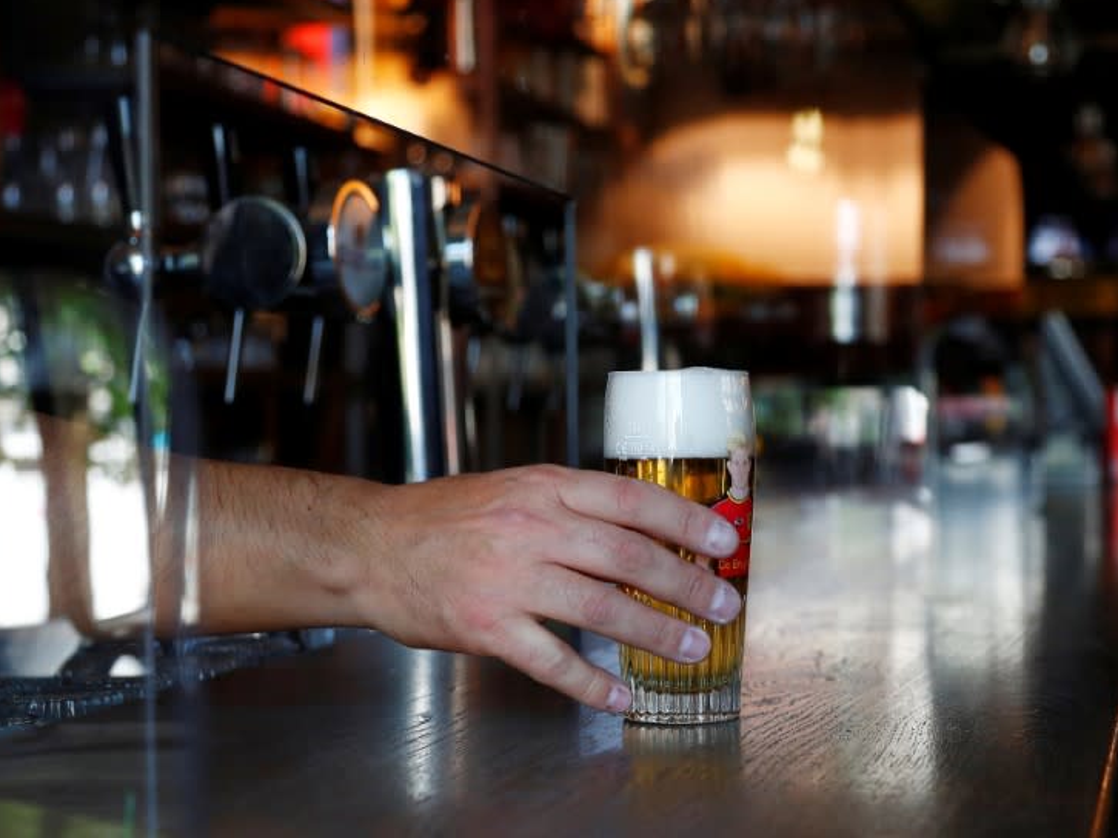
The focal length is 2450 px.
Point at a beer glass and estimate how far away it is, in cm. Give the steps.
Position in the image: (704, 472)
Opposite edges: (682, 370), (695, 721)
Span in pixels = √((695 − 682)² + (721 − 370)²) = 351 px
Real span ≈ 15.8 cm
Depth = focal length × real span ÷ span in pixels = 2450 × 15.8 ÷ 351 = 110.3 cm
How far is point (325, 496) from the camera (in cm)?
116.2
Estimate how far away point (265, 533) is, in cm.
118.0
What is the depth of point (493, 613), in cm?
109.2
